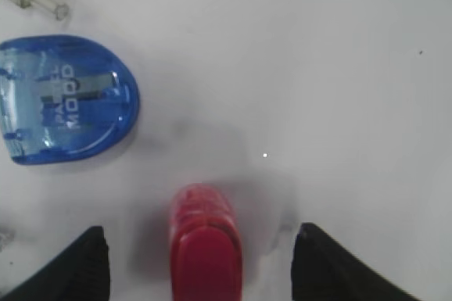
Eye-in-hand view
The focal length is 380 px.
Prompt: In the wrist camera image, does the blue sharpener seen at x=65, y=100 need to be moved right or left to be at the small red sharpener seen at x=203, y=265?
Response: right

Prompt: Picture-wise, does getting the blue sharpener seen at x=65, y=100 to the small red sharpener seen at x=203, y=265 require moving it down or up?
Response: down

